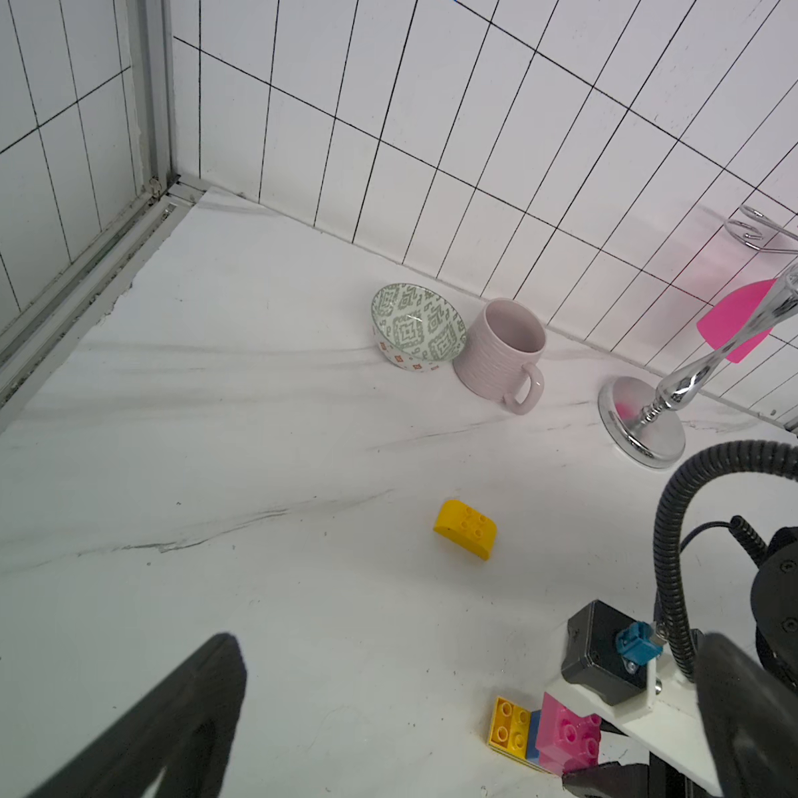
* **sideways move to the yellow lego brick at pixel <462, 525> (cm; use signs: + is right):** 0.2
* **the yellow lego brick at pixel <462, 525> depth value (cm):** 44.2
